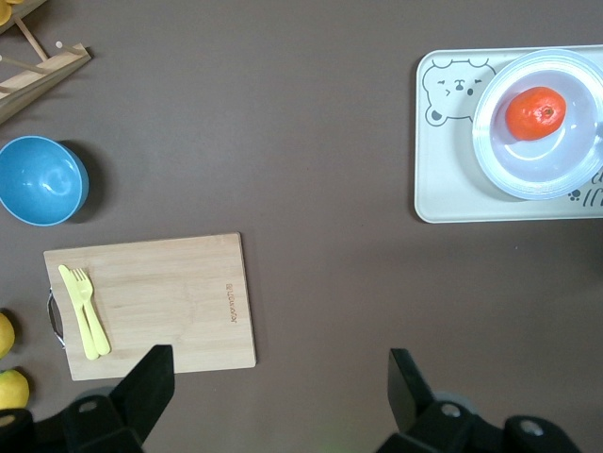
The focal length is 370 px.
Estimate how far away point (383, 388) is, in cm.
65.8
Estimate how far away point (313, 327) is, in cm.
63.8
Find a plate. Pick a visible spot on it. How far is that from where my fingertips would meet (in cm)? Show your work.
Where the fingertips would meet: at (281, 368), depth ≈ 16.4 cm
Plate: at (490, 152), depth ≈ 58.3 cm
Ahead = object depth − fingertip depth = 58.3 − 16.4 = 41.9 cm
Right of the fingertips ≈ 30.9 cm
Down from the fingertips ≈ -18.8 cm
Total distance = √(ahead² + right² + down²) = √(41.9² + 30.9² + (-18.8)²) = 55.4 cm
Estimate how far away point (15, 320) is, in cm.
64.0
